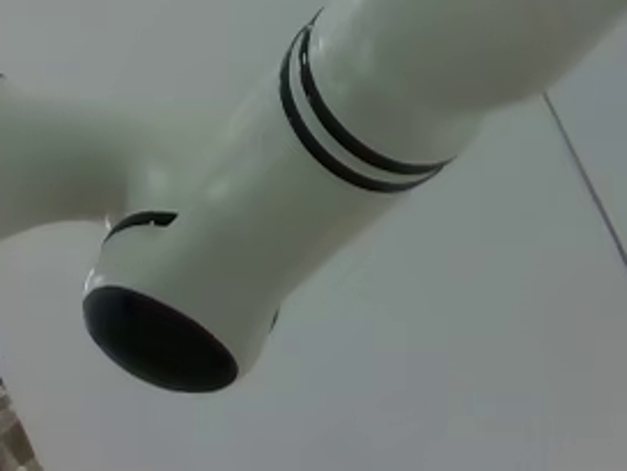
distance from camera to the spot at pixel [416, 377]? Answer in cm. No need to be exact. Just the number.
90

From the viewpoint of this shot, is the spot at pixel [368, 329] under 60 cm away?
no

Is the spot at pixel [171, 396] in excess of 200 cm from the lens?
no

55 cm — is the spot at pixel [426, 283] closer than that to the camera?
no

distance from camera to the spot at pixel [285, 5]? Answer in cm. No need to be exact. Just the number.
92

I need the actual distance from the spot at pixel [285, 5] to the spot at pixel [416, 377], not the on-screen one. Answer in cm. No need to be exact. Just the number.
26

